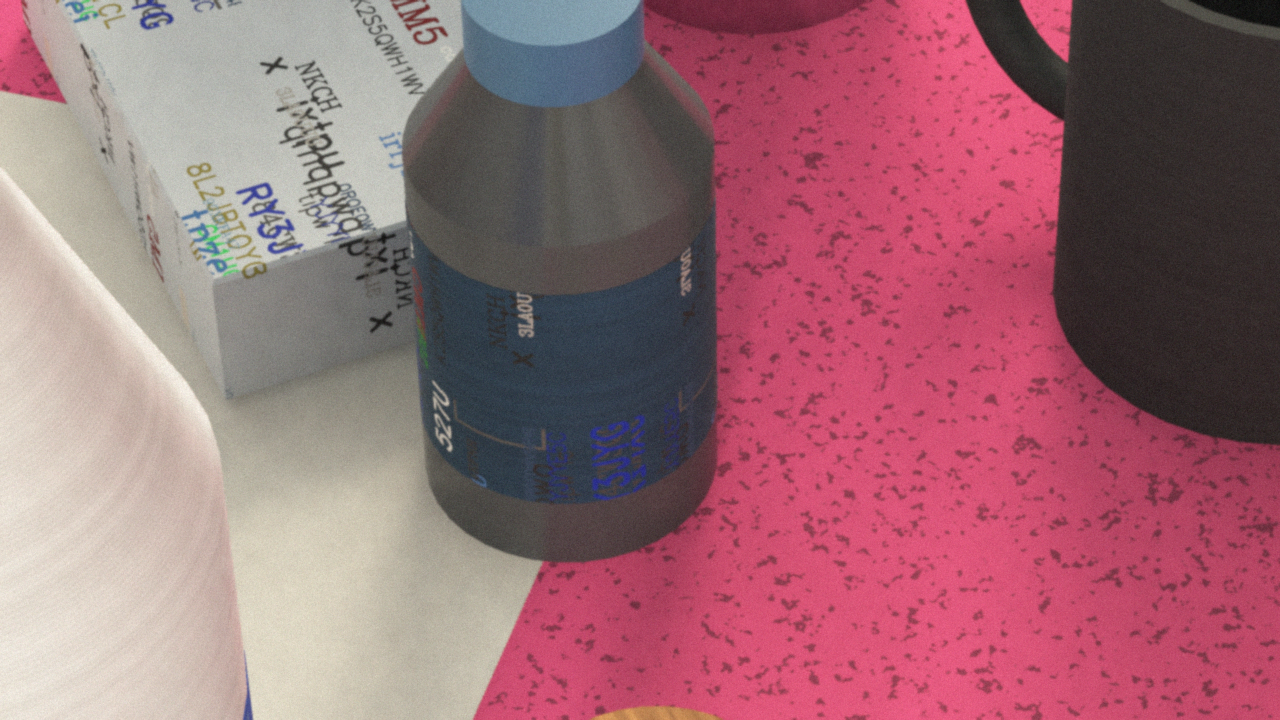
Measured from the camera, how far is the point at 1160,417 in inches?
30.73

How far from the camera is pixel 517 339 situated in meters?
0.72

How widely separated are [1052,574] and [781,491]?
5.2 cm

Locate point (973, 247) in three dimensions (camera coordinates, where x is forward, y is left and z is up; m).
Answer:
(0.815, -0.063, 0.021)

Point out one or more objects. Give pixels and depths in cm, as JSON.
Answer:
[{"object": "bottle", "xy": [563, 281], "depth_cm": 71.0}]

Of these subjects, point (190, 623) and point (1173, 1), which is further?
point (1173, 1)

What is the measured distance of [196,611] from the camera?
50.5 cm

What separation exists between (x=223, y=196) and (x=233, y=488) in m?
0.05

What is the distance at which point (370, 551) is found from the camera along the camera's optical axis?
760 millimetres

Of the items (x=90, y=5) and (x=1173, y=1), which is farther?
(x=90, y=5)

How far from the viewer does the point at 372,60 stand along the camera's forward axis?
2.660ft

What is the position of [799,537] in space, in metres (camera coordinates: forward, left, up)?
(0.761, -0.028, -0.032)

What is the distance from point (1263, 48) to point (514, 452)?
145 millimetres

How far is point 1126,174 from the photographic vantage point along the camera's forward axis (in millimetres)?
750

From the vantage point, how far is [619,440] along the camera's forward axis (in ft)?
2.42

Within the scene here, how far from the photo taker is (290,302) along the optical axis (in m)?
0.78

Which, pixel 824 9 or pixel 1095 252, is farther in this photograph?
pixel 824 9

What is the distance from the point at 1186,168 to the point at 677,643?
0.395 feet
